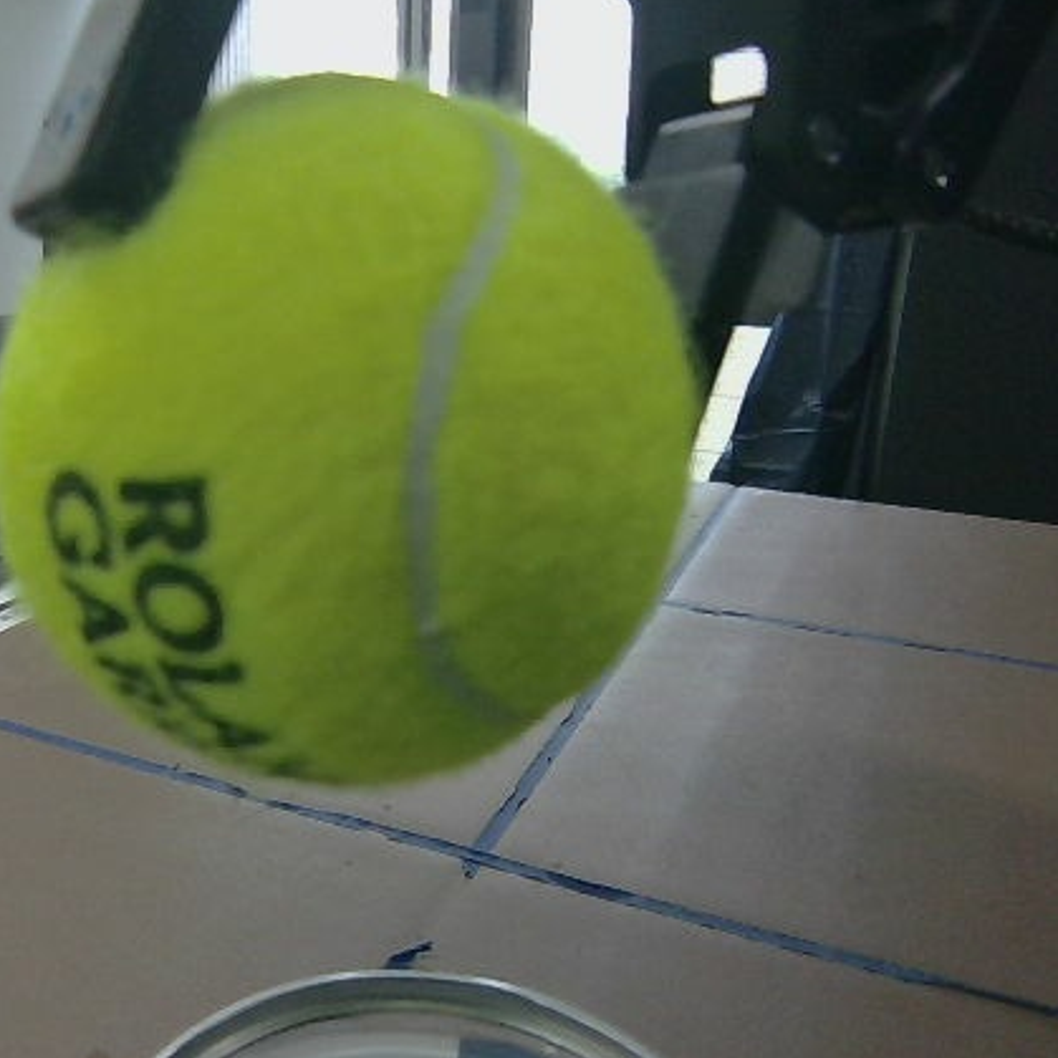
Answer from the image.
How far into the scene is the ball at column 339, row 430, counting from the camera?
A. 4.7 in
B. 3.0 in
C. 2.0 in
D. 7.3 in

A

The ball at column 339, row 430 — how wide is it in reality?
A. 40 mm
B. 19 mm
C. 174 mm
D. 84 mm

D

